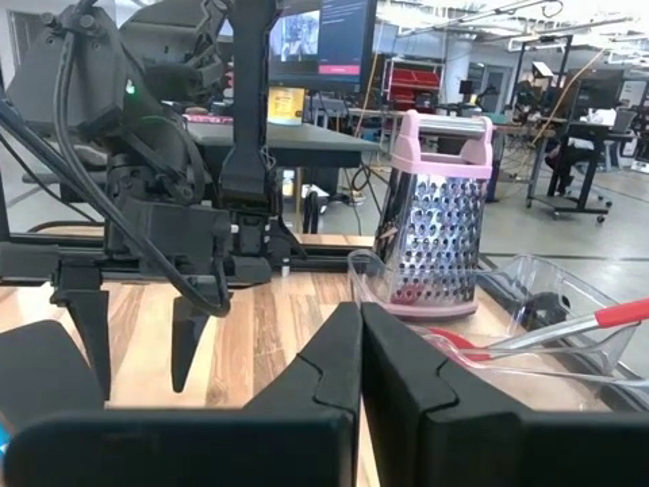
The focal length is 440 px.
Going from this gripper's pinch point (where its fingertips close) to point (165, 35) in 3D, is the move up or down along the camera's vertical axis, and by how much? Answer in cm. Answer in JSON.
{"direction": "up", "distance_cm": 17.3}

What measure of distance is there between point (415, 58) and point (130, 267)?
15.586ft

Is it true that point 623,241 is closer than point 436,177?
No

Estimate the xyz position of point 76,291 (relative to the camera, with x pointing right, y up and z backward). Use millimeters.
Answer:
(-153, -30, -266)

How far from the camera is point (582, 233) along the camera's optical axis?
4.137m

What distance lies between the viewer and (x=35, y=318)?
49.0 cm

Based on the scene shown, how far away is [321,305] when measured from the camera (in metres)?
0.589

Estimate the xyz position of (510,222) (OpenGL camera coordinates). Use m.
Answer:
(1.784, 0.202, -4.221)

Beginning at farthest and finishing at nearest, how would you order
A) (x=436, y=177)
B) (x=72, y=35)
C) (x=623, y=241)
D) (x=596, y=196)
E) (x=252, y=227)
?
(x=596, y=196) → (x=623, y=241) → (x=252, y=227) → (x=436, y=177) → (x=72, y=35)

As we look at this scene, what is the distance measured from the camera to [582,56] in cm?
448.6

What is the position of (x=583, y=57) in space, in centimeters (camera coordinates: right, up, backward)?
(265.1, 190.5, -448.8)

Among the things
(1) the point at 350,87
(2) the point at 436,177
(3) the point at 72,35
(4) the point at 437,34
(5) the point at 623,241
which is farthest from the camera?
(4) the point at 437,34

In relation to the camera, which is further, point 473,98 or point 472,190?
point 473,98

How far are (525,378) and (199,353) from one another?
352 mm

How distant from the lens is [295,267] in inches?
26.86

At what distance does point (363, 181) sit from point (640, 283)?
2191 mm

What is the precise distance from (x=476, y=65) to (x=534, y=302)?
185.01 inches

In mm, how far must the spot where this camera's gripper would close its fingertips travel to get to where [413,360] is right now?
37

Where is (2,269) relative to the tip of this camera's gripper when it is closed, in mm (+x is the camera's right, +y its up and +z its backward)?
(-192, 4, -134)

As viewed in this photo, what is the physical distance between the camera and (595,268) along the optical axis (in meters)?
3.338

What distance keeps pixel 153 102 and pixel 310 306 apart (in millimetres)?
356

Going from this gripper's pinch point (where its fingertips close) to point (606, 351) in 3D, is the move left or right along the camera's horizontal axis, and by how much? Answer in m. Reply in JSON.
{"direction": "right", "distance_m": 0.257}

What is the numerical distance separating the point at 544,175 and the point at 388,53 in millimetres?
2196

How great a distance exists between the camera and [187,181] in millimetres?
318

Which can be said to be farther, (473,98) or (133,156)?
(473,98)

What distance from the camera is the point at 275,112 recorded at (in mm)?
1339

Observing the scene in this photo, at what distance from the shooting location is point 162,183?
307 mm
